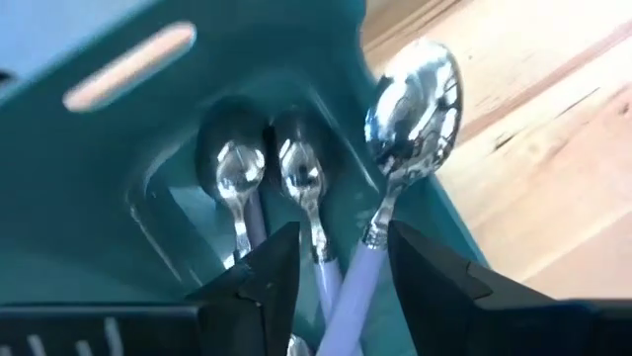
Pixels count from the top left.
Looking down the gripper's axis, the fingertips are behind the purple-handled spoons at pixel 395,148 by 1.3 cm.
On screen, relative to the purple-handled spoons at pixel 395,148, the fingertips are lower.
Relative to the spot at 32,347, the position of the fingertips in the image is higher.
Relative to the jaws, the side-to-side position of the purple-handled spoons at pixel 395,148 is 1.7 cm right.
